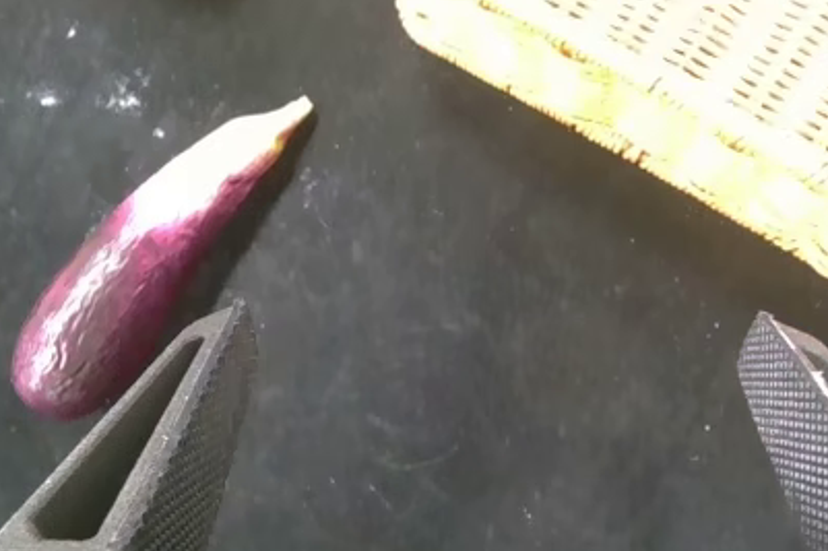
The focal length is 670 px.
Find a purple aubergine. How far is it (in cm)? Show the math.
Position in the image: (91, 335)
Opposite edges: (40, 411), (236, 118)
Apparent size = sqrt((236 - 40)^2 + (411 - 118)^2) = 353 px
Physical size: about 14.9 cm
Depth = focal length * physical size / apparent size = 670 * 14.9 / 353 = 28.3 cm
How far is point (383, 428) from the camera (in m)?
0.282
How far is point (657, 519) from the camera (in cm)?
25.7
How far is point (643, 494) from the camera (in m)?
0.259
